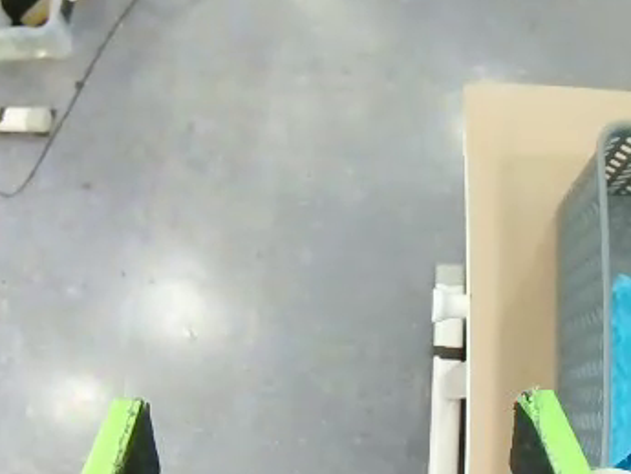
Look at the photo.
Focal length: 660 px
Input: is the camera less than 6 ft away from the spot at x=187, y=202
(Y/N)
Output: Y.
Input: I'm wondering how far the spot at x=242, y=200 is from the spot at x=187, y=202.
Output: 0.4 ft.
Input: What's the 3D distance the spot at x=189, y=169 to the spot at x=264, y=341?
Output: 1.4 ft.
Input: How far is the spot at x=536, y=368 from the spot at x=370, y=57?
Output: 3.8 ft.
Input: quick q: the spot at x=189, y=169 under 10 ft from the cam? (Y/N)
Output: Y.
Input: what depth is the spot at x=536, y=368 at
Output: 1.6 ft.
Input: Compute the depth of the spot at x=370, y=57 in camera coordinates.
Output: 5.0 ft.
